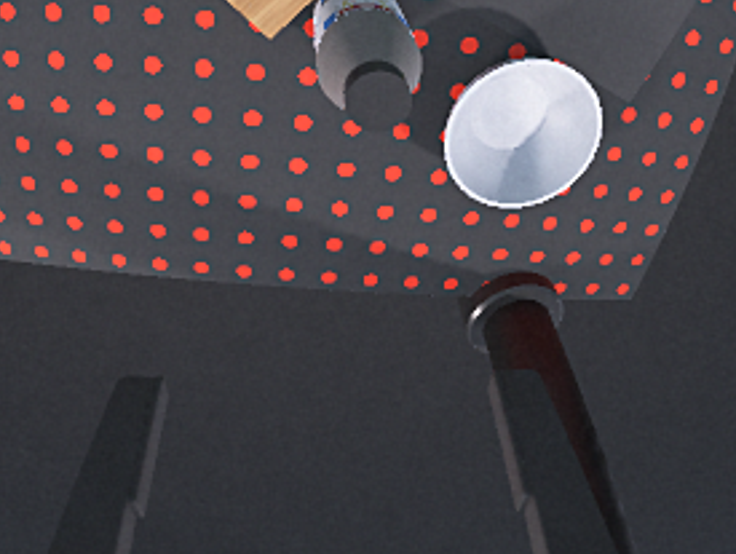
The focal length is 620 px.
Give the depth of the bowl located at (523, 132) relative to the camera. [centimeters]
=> about 42.7 centimeters
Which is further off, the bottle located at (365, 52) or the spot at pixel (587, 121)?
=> the spot at pixel (587, 121)
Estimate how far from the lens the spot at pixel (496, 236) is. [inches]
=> about 19.5 inches
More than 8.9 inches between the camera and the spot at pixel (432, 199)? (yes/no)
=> yes
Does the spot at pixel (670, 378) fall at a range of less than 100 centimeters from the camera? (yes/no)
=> no
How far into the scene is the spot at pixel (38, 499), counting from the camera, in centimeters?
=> about 237.6 centimeters
